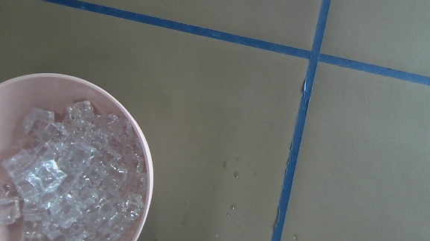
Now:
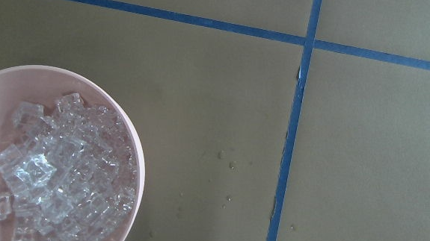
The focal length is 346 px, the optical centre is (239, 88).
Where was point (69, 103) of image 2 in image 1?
[80, 110]
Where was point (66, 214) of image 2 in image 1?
[75, 219]
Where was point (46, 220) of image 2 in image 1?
[55, 225]
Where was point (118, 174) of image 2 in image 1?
[126, 181]
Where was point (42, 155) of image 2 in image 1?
[53, 161]
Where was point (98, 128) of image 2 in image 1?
[107, 136]
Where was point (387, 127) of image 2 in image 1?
[389, 141]
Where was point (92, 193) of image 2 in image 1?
[101, 199]
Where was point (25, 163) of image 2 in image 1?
[36, 168]
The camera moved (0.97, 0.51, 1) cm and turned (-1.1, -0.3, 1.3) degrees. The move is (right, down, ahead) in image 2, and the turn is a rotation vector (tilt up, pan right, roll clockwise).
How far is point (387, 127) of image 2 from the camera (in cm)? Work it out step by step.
Match in image 1: (389, 141)
Lens distortion: small
Corrected for the turn = (389, 141) rotated by (1.1, 0.3, -1.3) degrees = (392, 131)
Shift in x = 392 - 387 = 5 px, too small to triangulate
Estimated depth: about 39.2 cm
